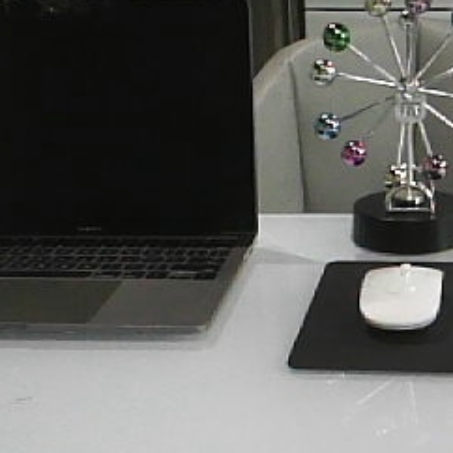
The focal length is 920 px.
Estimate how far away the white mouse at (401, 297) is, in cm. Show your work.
True span ≈ 5.7 cm
Endpoints: (360, 297), (440, 297)
Apparent span = 440 - 360 = 80 px
Depth = focal length · true span / apparent span = 920 · 5.7 / 80 = 65.5 cm
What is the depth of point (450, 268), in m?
0.763
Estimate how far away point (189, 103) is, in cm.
80.8
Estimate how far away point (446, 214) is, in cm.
81.1
